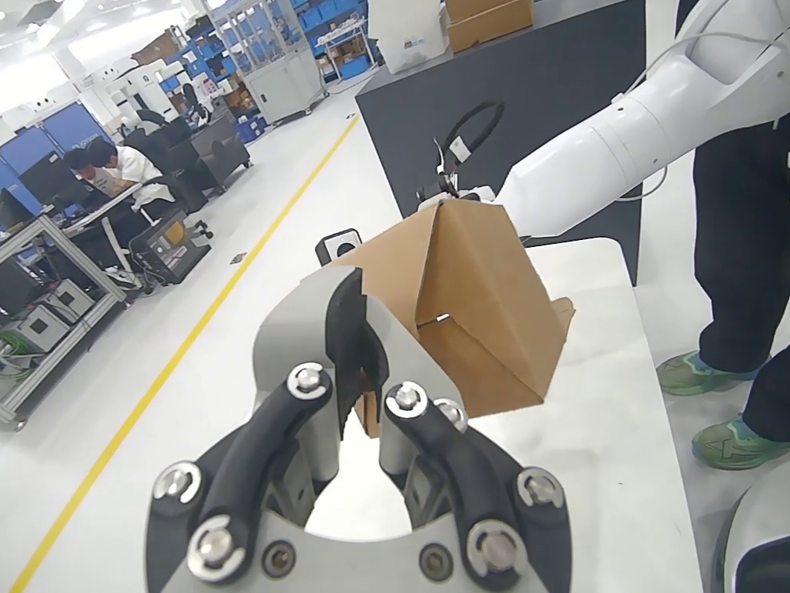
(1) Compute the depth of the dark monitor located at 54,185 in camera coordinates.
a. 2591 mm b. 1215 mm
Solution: a
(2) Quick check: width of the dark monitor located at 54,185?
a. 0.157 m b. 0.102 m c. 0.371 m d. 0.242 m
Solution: c
